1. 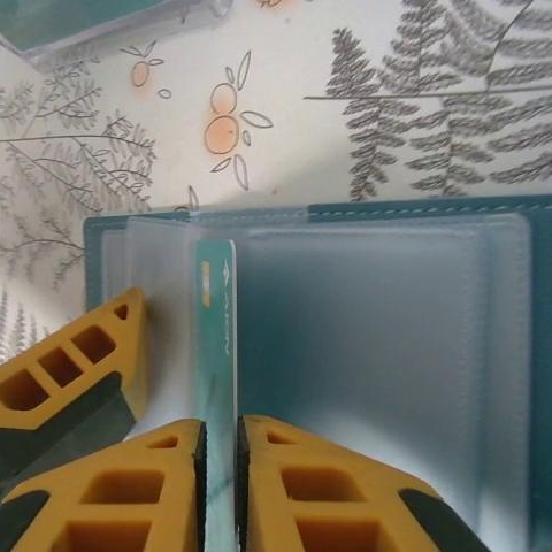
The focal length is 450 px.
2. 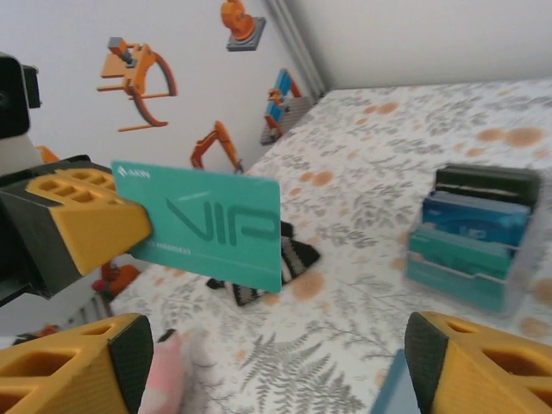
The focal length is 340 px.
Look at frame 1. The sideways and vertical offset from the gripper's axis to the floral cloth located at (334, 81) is 2.7 centimetres right and 6.6 centimetres up.
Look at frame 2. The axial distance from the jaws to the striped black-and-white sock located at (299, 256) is 32.9 centimetres.
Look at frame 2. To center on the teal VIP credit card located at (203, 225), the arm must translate left.
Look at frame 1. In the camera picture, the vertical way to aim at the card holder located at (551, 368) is up.
